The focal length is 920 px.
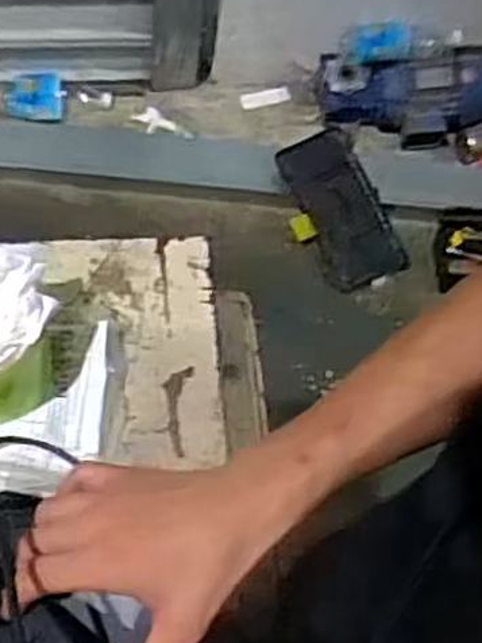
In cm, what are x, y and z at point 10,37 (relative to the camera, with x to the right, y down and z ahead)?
(-44.9, -55.0, 180.3)

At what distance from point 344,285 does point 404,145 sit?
1.060 ft

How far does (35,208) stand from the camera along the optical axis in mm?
1812

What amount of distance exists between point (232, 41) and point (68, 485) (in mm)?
1447

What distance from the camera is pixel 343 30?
182.9 centimetres

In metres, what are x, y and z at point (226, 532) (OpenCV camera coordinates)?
(-0.007, 0.107, 0.460)

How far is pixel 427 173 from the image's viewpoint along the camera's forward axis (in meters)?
1.835

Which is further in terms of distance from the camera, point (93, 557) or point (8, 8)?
point (8, 8)

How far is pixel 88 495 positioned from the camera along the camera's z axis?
1.633 ft

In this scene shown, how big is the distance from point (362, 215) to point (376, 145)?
171 millimetres

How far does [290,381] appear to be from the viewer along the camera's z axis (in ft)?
5.357

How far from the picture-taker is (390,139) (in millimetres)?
1858

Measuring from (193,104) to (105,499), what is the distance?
5.003 ft

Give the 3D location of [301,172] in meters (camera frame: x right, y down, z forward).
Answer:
(0.111, -0.276, 1.767)

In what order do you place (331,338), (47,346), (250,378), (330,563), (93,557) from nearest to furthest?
(93,557)
(330,563)
(47,346)
(250,378)
(331,338)

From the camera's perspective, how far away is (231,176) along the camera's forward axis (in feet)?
5.901

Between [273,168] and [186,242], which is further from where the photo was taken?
[273,168]

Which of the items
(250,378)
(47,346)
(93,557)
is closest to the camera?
(93,557)

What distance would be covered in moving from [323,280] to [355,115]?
342mm

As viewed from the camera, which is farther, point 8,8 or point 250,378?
point 8,8

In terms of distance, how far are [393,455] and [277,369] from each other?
1204mm

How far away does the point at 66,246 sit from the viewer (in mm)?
716

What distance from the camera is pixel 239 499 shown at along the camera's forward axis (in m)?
0.467
